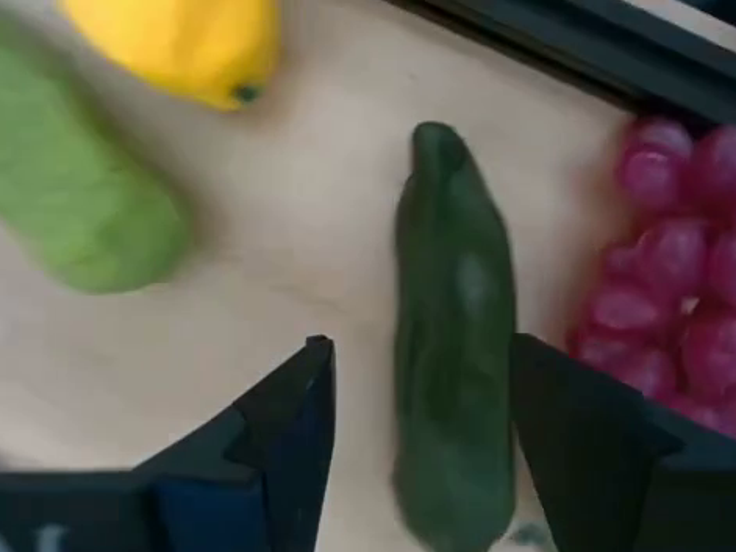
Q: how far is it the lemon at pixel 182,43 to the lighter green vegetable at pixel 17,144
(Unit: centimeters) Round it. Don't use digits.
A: five centimetres
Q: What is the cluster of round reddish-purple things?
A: A bunch of grapes.
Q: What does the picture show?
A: A gripper's two dark fingers are over a pale surface with a long dark green vegetable, a lighter green one, a yellow fruit and a bunch of reddish-purple grapes.
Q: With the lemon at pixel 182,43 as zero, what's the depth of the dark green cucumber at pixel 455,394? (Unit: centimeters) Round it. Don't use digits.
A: two centimetres
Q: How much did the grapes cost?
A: Can't tell from the photo.
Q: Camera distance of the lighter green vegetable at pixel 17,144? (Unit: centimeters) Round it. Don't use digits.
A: thirteen centimetres
